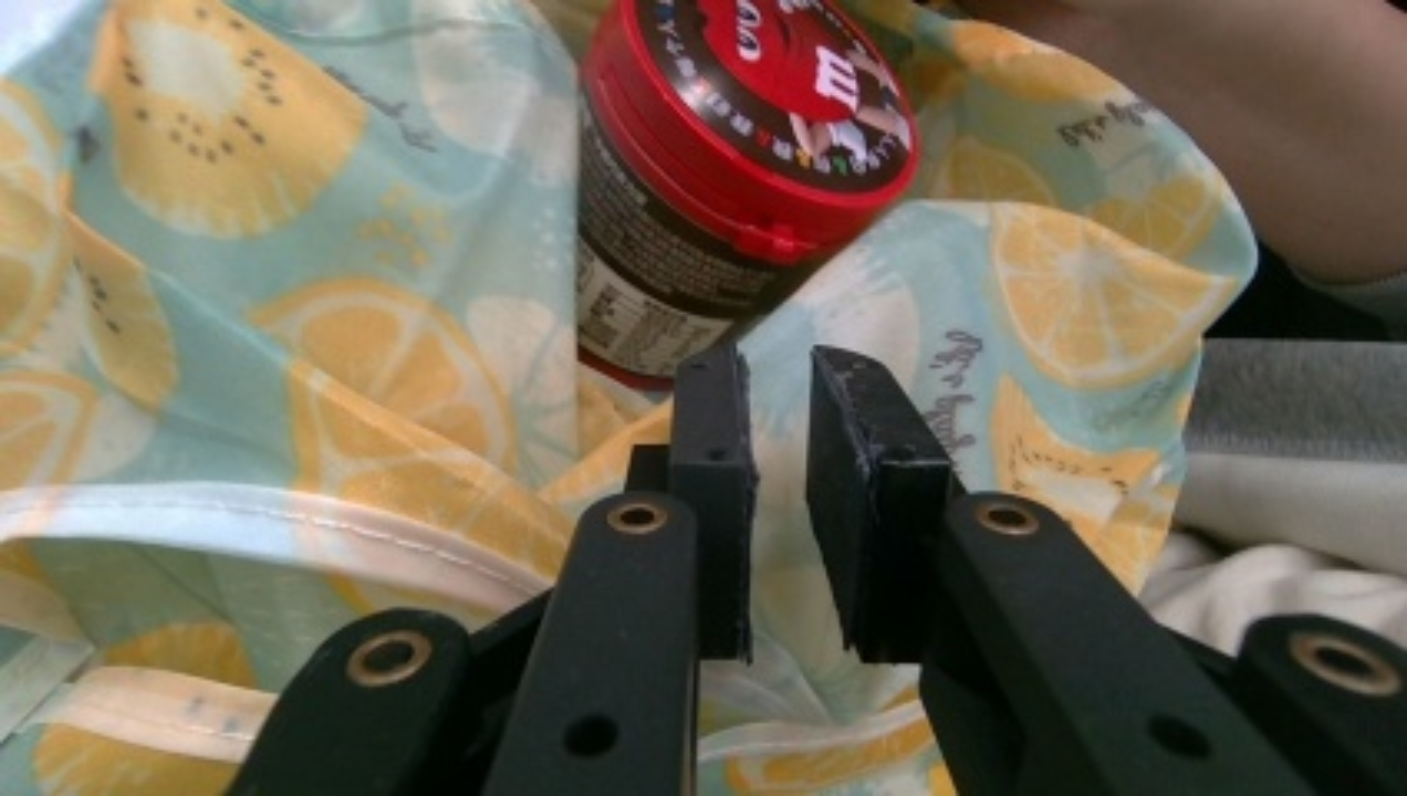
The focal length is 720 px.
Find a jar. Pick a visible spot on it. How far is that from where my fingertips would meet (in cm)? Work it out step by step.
Where the fingertips would meet: at (768, 411), depth ≈ 11.2 cm
Jar: at (731, 184), depth ≈ 12.0 cm
Ahead = object depth - fingertip depth = 12.0 - 11.2 = 0.8 cm
Right of the fingertips ≈ -0.5 cm
Down from the fingertips ≈ -3.8 cm
Distance = √(ahead² + right² + down²) = √(0.8² + (-0.5)² + (-3.8)²) = 3.9 cm
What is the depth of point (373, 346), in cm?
11.9
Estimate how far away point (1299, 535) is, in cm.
28.8
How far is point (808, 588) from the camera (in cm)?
10.6
